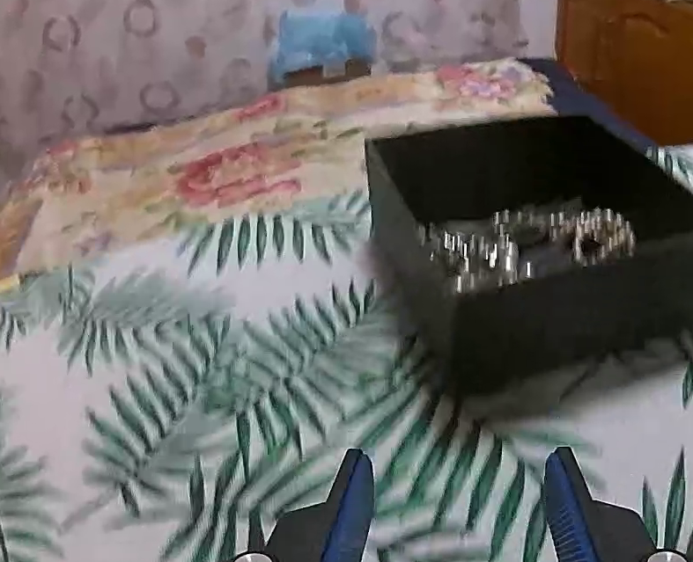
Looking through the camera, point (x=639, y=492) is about 157mm away.
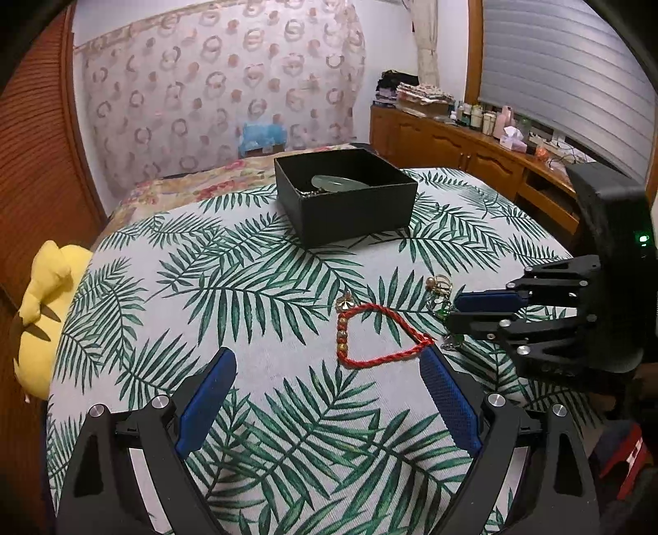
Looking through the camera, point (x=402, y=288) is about 212mm away.
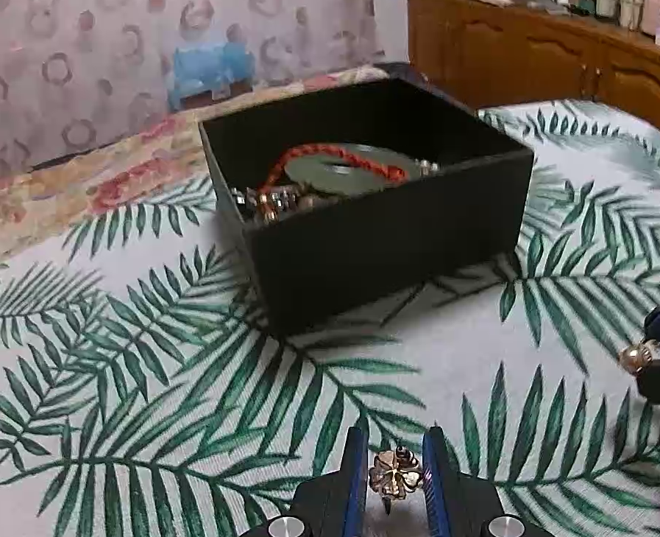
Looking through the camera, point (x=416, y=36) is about 2009mm away.
